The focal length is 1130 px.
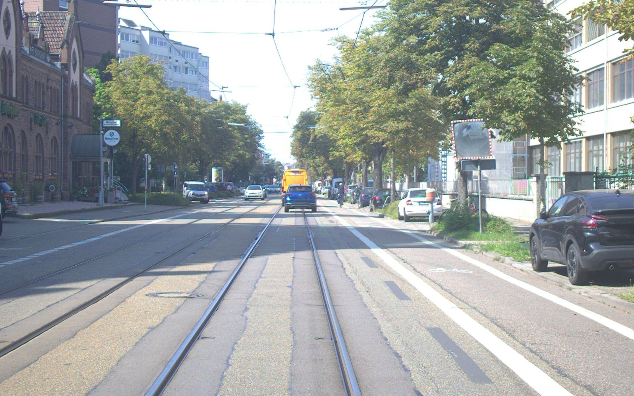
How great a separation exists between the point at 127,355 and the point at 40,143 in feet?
177

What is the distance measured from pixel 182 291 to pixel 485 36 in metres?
20.8

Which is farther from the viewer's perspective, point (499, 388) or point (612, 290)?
point (612, 290)

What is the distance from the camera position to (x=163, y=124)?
79842 millimetres

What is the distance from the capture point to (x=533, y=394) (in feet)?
28.1

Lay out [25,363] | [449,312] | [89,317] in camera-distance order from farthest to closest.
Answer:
[449,312]
[89,317]
[25,363]

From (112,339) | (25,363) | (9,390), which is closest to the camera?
(9,390)

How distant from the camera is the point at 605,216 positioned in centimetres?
1806

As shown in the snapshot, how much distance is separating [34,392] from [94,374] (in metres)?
0.92

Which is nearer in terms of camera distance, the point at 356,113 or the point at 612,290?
the point at 612,290

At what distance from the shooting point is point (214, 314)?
1373cm

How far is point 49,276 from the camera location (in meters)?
18.8

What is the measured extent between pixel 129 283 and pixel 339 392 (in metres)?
9.54

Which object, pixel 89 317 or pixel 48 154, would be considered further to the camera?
pixel 48 154

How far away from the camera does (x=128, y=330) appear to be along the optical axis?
11.9 m

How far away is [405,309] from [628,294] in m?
4.70

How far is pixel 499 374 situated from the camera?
9444 millimetres

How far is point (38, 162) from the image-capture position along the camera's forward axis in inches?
2440

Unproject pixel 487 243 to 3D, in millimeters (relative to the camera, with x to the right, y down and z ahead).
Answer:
(4606, 1305, 30216)

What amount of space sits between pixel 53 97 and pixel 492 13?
3761 cm

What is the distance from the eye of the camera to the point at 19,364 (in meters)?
9.70

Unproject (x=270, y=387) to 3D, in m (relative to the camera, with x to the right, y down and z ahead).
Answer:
(-0.34, 1.48, 8.71)

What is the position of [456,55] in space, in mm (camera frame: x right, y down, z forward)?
(4669, -4558, 37431)
